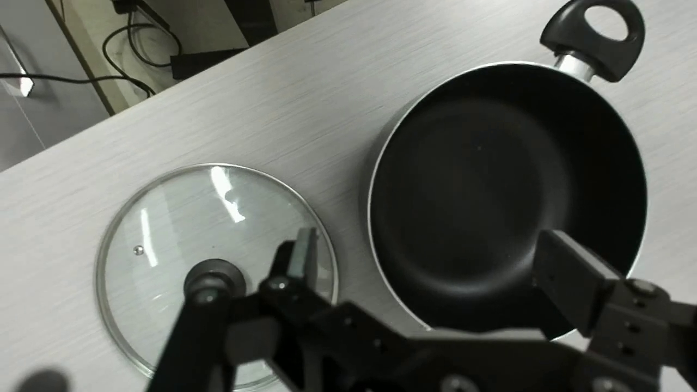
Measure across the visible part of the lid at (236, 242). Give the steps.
True size ≈ 24.0 cm
Edge pixels: (97, 299), (313, 211)
Size in the image = √((313 - 97)² + (299 - 211)²) = 233 px
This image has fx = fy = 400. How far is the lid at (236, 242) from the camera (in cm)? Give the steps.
Depth = focal length × true size / size in the image = 400 × 24.0 / 233 = 41.2 cm
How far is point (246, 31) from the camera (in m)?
0.884
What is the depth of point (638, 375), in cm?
7.6
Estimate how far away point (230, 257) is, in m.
0.427
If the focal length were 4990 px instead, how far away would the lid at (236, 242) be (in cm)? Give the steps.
Depth = focal length × true size / size in the image = 4990 × 24.0 / 233 = 514.0 cm
